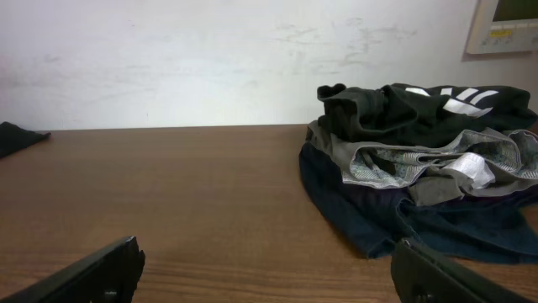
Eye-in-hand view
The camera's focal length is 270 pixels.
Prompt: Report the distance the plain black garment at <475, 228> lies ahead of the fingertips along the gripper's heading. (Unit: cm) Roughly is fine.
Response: 16cm

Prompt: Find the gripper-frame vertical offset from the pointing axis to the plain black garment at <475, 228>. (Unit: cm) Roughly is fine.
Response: 13cm down

